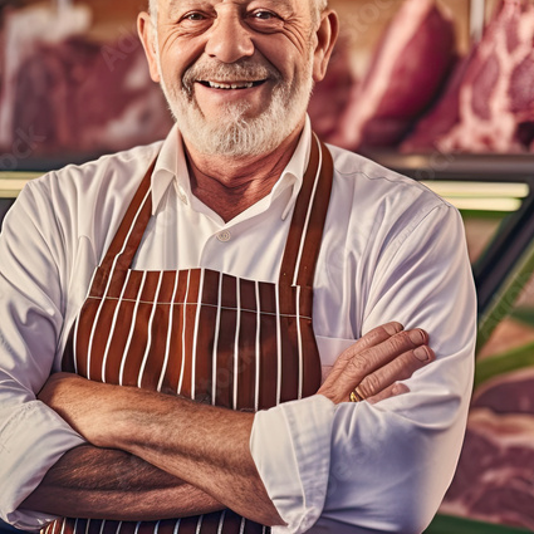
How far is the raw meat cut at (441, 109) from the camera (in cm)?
232.4
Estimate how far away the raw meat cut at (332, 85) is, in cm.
253.5
